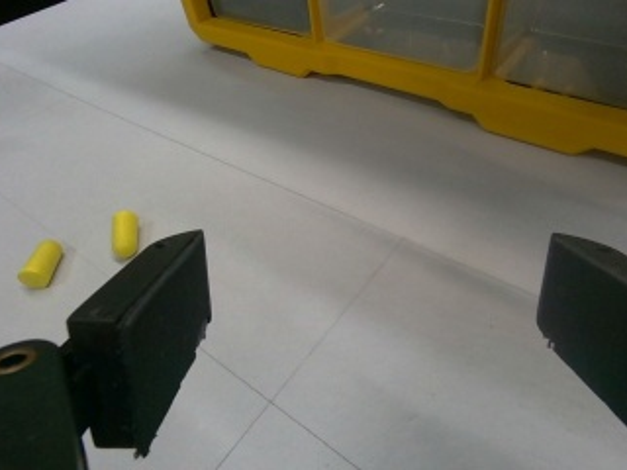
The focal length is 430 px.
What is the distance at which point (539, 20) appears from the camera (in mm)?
208

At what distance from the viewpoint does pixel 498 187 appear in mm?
214

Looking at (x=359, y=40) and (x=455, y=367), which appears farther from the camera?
(x=359, y=40)

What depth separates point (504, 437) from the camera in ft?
0.443

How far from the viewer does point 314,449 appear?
0.464 feet

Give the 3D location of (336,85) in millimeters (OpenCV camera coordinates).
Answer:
(17, -108, 305)

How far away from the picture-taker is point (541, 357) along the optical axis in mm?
151

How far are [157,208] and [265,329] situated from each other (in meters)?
0.105

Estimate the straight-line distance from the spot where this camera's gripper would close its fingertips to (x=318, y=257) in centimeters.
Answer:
8.7

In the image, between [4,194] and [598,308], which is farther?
[4,194]

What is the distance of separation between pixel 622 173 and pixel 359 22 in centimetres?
17.7

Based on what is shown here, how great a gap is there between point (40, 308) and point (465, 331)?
18.7 cm

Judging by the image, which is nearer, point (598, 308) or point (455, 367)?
point (598, 308)

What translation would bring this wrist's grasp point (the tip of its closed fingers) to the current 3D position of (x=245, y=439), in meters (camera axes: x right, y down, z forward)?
(-0.037, 0.064, 0.035)

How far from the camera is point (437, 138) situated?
24.8 cm

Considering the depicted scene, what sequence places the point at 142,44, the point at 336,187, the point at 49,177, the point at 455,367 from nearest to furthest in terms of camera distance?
the point at 455,367
the point at 336,187
the point at 49,177
the point at 142,44

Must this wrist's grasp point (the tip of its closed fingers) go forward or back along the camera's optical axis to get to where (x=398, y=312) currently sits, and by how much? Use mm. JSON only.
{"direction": "forward", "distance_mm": 60}

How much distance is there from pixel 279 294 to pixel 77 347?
124 mm

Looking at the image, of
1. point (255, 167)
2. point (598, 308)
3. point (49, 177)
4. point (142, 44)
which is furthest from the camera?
point (142, 44)

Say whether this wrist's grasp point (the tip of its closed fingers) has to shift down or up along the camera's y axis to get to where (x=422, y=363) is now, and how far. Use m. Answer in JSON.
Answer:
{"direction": "down", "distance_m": 0.041}

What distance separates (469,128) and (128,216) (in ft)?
0.645

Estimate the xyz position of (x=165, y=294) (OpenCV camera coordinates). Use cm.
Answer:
(-2.6, 1.1, 7.7)

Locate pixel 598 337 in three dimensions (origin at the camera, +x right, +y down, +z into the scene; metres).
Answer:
(0.054, 0.019, 0.077)

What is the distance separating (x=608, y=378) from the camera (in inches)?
2.96

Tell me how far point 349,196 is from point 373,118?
0.074 m

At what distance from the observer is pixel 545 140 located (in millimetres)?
222

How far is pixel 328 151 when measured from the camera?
0.830 feet
